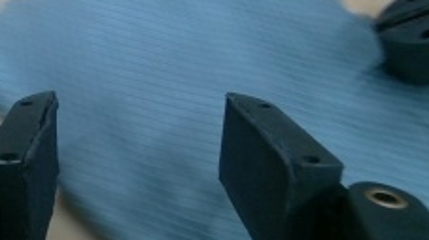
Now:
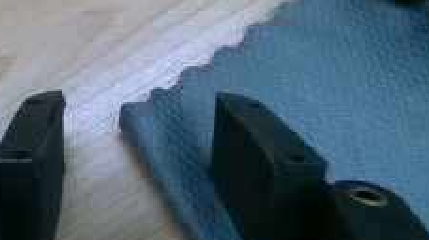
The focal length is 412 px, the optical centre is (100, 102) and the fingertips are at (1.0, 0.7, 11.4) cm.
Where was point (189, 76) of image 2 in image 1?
[12, 5]
